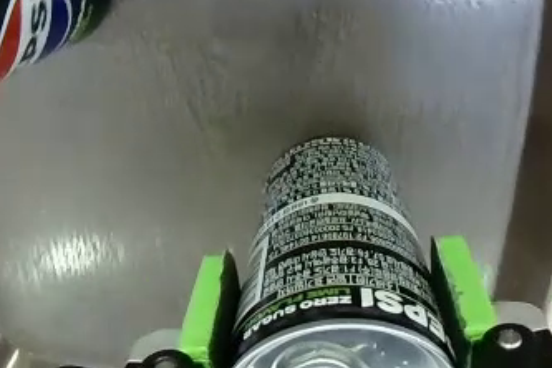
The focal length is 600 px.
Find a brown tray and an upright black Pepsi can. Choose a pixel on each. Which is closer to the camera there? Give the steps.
Brown tray: pixel (203, 55), depth ≈ 22.5 cm
Upright black Pepsi can: pixel (334, 264), depth ≈ 11.8 cm
Depths: 11.8 < 22.5
Closer: upright black Pepsi can
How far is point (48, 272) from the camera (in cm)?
26.6
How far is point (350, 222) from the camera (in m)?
0.136
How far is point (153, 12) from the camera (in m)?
0.220
